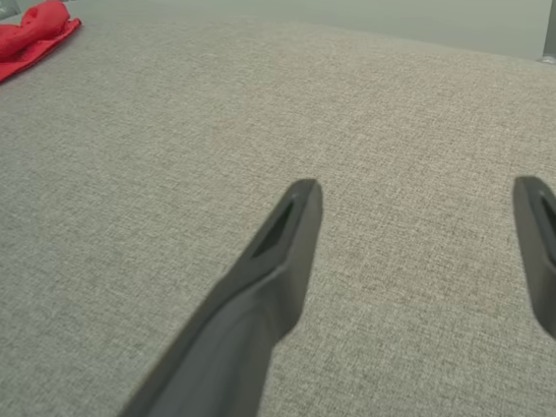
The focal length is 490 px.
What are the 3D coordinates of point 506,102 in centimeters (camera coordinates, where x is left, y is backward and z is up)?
(-15.0, -29.5, 6.9)

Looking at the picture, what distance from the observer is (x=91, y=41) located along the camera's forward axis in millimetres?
457

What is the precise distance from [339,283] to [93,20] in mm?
413

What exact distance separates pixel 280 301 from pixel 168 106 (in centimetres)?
28.3

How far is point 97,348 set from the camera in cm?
21.9

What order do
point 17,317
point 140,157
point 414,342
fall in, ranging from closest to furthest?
point 414,342 < point 17,317 < point 140,157

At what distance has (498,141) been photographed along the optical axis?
0.860ft

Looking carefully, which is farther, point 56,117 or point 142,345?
point 56,117

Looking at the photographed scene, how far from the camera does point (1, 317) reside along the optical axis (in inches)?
9.57

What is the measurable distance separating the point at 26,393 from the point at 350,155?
0.174m

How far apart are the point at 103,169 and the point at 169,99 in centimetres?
7.5

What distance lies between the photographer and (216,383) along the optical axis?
0.234ft

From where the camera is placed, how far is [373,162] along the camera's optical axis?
0.873 feet

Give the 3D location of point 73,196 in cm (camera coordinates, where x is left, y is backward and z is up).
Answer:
(10.6, -29.1, 0.8)

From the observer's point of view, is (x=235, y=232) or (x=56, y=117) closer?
(x=235, y=232)

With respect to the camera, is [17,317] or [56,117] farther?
[56,117]

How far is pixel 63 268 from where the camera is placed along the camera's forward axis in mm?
255

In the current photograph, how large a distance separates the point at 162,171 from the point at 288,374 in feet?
0.478

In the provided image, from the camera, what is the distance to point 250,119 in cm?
31.9

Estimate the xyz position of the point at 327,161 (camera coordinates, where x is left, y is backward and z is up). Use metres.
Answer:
(-0.027, -0.272, 0.026)

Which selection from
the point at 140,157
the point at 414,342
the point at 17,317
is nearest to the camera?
the point at 414,342

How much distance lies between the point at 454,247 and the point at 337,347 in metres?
0.069

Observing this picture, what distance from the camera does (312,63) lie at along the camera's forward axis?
0.373 metres
